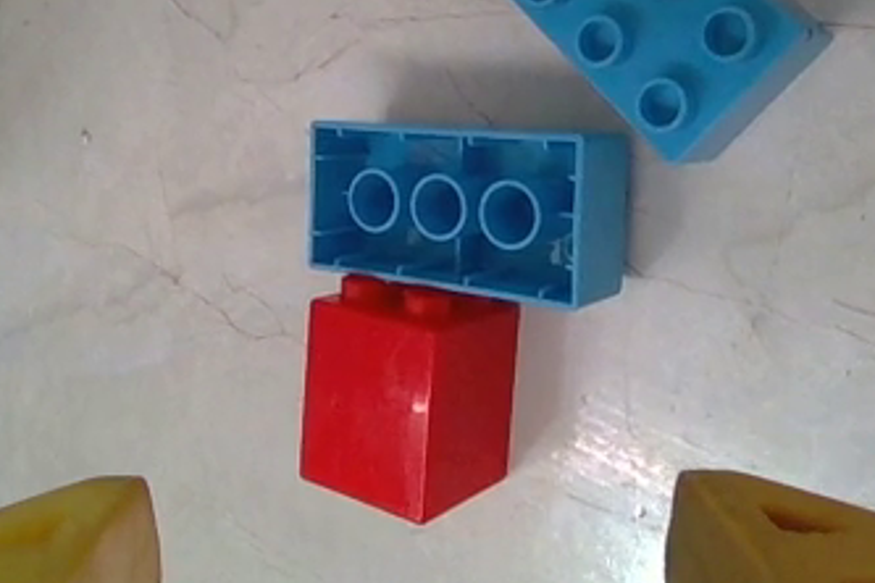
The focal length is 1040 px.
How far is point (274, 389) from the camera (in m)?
0.261
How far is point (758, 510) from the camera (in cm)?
8.0
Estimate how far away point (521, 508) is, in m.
0.219
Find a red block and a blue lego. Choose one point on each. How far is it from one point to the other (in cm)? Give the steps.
Red block: pixel (408, 363), depth ≈ 19.7 cm
Blue lego: pixel (687, 40), depth ≈ 17.5 cm
Difference in the image plane ≈ 7.6 cm
Depth difference = 19.7 - 17.5 = 2.2 cm
Straight-line distance = √(difference in the image plane² + depth difference²) = √(7.6² + 2.2²) = 7.9 cm
